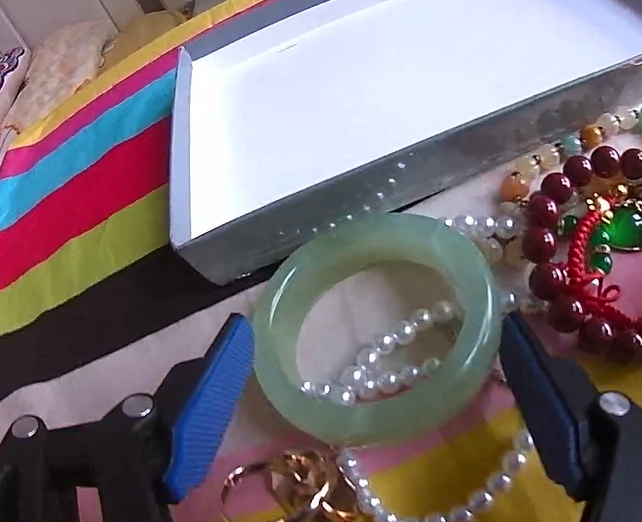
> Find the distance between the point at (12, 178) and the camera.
Around 31.6 cm
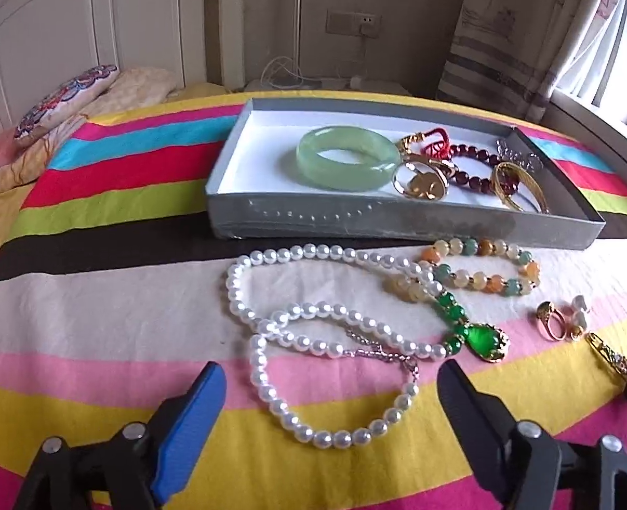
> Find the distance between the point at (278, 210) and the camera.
Around 16.9 cm
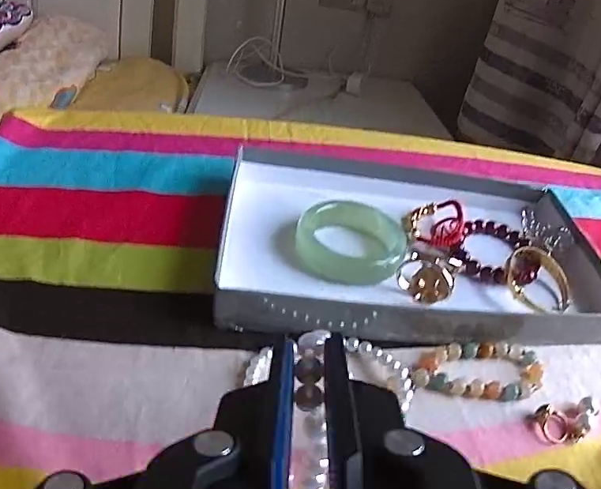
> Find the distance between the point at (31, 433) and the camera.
Around 19.9 cm
